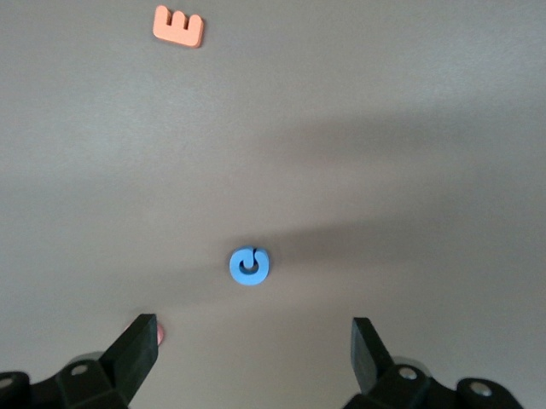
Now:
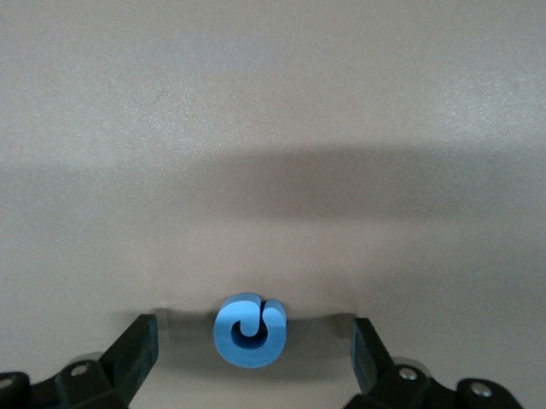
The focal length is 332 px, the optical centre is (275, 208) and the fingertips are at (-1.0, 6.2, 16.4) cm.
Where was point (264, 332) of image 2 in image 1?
[256, 265]
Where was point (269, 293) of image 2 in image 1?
[262, 242]
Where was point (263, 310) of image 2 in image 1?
[254, 253]
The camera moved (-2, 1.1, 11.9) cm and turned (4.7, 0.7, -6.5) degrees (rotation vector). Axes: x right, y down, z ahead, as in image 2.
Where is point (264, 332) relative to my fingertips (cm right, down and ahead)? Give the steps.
In image 1: (256, 265)
Lens distortion: small
Without the rotation = (256, 265) rotated by (-4.7, -0.7, 6.5) degrees = (244, 291)
Parallax in y = 291 − 332 = -41 px
Pixels from centre = 291 − 208 = 83 px
Depth = (focal length × move down − pixels from centre × move ahead) ÷ parallax = (332 × 1.1 − 83 × 11.9) ÷ (-41) = (365.2 − 987.7) ÷ (-41) = -622.5 ÷ (-41) = 15.2 cm
Right of the camera = (x − centre x) × depth ÷ focal length = (264 − 275) × 15.2 ÷ 332 = -0.5 cm
Down from the camera = (y − centre y) × depth ÷ focal length = (332 − 208) × 15.2 ÷ 332 = 5.7 cm
From the fingertips = (right, down, depth) − fingertips = (-0.5, 5.7, 15.2) − (-1.0, 6.2, 16.4) = (0.5, -0.5, -1.2) cm
If I closed now, would that point be between the fingertips? yes
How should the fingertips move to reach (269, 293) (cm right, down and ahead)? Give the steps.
In image 1: (262, 242)
Lens distortion: small
Without the rotation = (262, 242) rotated by (-4.7, -0.7, 6.5) degrees = (252, 268)
Parallax in y = 268 − 293 = -25 px
Pixels from centre = 268 − 208 = 60 px
Depth = (focal length × move down − pixels from centre × move ahead) ÷ parallax = (332 × 1.1 − 60 × 11.9) ÷ (-25) = (365.2 − 714) ÷ (-25) = -348.8 ÷ (-25) = 14.0 cm
Right of the camera = (x − centre x) × depth ÷ focal length = (269 − 275) × 14.0 ÷ 332 = -0.3 cm
Down from the camera = (y − centre y) × depth ÷ focal length = (293 − 208) × 14.0 ÷ 332 = 3.6 cm
From the fingertips = (right, down, depth) − fingertips = (-0.3, 3.6, 14.0) − (-1.0, 6.2, 16.4) = (0.7, -2.6, -2.4) cm
If I closed now, would that point be between the fingertips? no
